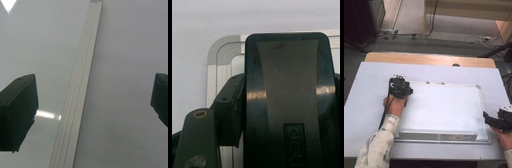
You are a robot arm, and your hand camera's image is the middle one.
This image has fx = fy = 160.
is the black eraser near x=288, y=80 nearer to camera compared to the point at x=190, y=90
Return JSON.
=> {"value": true}
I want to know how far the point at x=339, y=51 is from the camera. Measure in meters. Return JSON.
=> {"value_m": 0.122}
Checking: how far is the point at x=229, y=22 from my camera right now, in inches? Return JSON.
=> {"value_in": 5.9}
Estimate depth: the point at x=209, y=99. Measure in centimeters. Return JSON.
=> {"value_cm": 11.4}
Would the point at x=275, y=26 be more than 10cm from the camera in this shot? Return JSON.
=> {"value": true}
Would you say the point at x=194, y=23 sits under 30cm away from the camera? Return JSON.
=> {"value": true}
